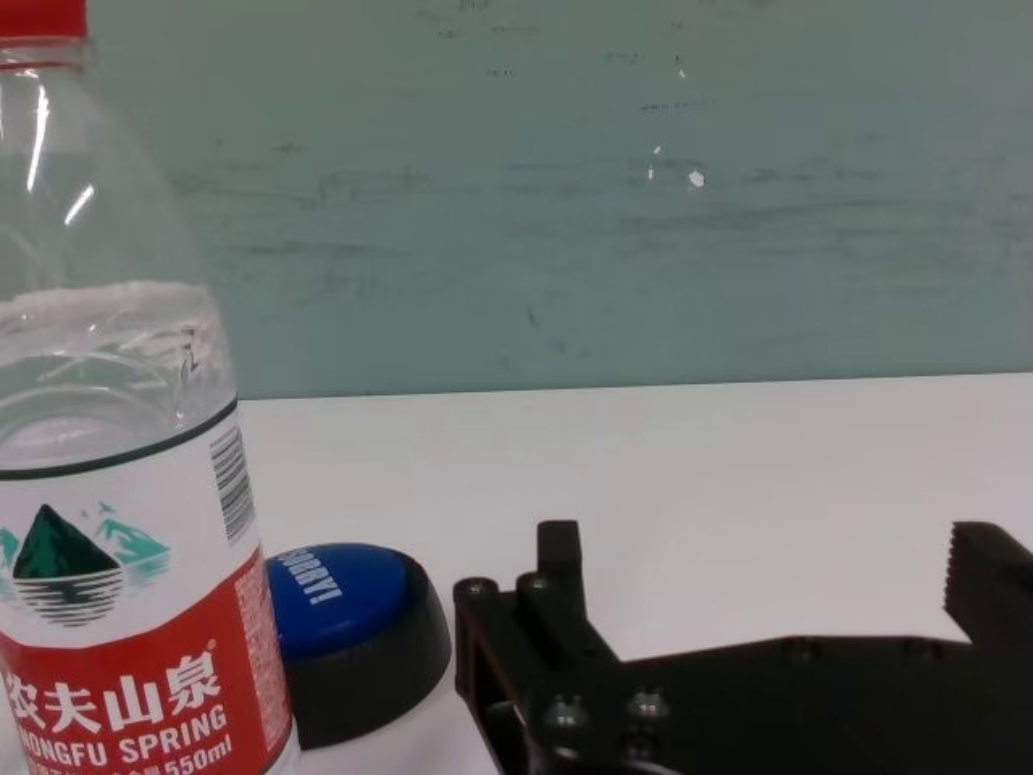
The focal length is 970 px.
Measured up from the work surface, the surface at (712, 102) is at 168 mm.
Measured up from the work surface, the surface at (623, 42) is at 205 mm.
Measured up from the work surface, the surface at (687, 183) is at 125 mm.
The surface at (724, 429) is 0 mm above the work surface.
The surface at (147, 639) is 95 mm above the work surface.
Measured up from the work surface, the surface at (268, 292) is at 72 mm.
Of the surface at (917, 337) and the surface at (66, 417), the surface at (66, 417) is higher.
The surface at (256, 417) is 0 mm above the work surface.
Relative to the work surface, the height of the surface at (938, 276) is 61 mm.
